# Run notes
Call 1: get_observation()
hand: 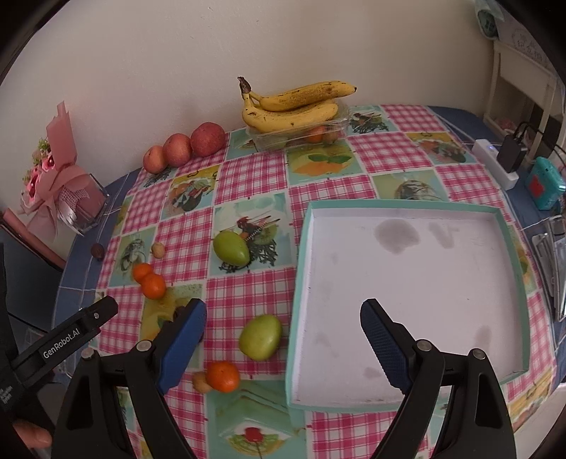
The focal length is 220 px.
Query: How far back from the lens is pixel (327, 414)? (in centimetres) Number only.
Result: 16.5
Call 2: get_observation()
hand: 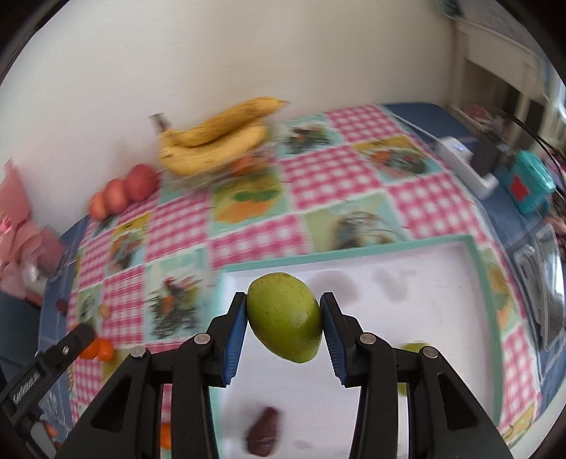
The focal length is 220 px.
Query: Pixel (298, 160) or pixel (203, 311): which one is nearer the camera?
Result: pixel (203, 311)
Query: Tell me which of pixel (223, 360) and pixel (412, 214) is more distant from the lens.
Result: pixel (412, 214)
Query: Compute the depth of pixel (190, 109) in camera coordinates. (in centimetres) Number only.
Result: 34.3
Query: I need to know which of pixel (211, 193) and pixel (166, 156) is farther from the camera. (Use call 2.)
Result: pixel (211, 193)
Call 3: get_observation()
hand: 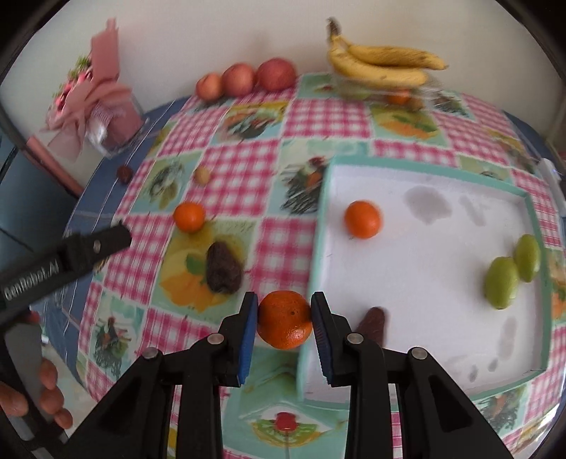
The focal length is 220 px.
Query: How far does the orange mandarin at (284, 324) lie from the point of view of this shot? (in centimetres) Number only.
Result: 11.4
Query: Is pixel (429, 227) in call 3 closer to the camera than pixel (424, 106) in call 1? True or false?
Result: True.
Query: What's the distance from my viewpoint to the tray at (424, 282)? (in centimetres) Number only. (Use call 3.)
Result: 16.7
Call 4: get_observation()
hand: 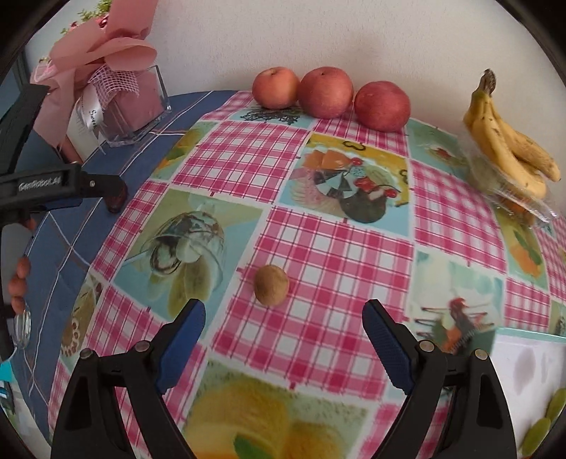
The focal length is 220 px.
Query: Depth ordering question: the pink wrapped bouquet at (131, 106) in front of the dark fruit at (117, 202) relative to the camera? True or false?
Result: False.
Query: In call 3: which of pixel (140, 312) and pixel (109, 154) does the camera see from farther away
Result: pixel (109, 154)
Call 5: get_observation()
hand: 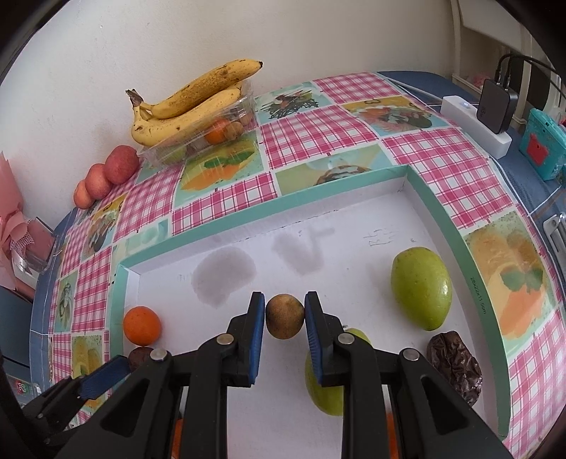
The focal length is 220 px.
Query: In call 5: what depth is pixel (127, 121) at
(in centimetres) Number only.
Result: 31.5
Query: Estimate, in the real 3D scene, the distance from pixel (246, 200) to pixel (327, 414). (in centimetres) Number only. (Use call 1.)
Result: 30.5
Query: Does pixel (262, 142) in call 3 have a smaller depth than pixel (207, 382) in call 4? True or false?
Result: False.
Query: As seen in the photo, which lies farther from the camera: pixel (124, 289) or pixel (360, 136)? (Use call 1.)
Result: pixel (360, 136)
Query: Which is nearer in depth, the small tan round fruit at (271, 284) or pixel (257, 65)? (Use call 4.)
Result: small tan round fruit at (271, 284)
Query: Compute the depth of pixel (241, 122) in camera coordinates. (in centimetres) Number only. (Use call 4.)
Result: 25.6
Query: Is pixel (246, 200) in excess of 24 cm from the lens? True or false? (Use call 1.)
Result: True.
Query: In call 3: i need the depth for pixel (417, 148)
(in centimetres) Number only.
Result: 22.3
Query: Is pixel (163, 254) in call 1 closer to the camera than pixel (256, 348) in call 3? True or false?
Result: False.
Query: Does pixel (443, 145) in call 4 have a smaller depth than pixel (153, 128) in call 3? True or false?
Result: True.
